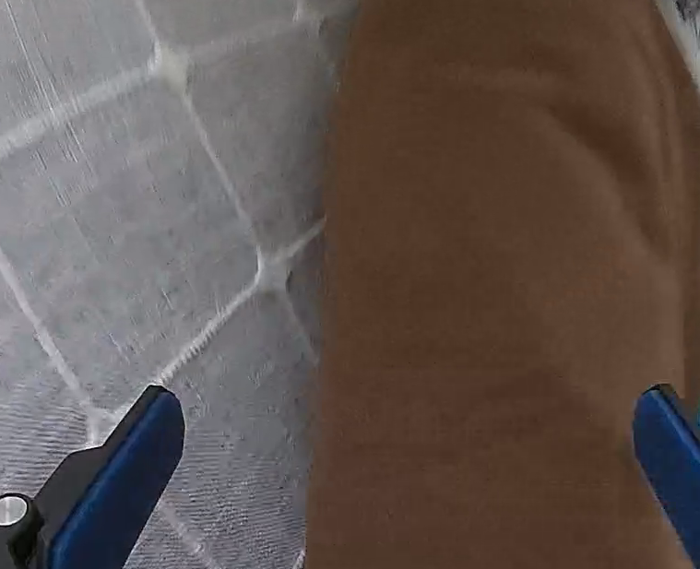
Query: From the camera, how far is the point at column 53, row 98? I need it in cm. No need to be exact.
Result: 13 centimetres
Query: Which of the point at column 173, row 259 or the point at column 67, row 213 is the shorter distance from the camera?
Result: The point at column 67, row 213
Query: Does the point at column 244, row 222 appear closer to the camera than the point at column 585, row 320 in this picture? Return a boolean.
Result: False
Query: Any idea how far the point at column 27, row 69 is from the point at column 67, row 213? I need it in cm. No need to be exact.
Result: 4 centimetres
